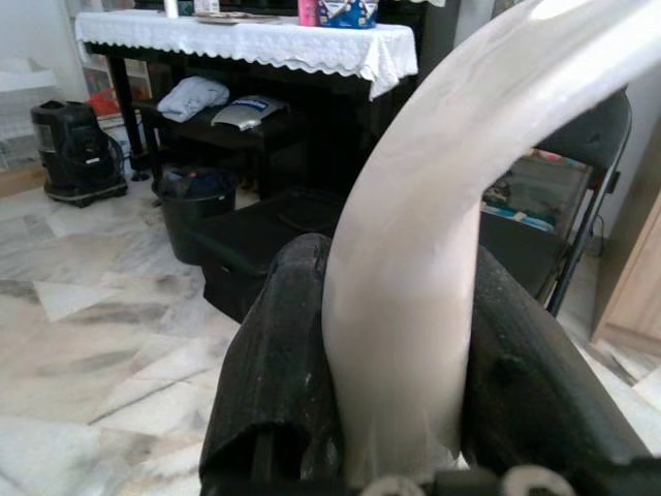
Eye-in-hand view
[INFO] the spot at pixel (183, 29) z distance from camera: 51.0in
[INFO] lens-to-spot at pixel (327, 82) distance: 43.5in
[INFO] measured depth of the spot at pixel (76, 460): 31.6in
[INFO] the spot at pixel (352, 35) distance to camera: 39.7in
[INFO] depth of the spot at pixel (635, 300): 40.3in
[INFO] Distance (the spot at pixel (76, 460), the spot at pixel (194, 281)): 21.4in
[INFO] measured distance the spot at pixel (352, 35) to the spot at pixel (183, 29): 24.0in
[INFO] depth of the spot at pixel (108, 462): 31.5in
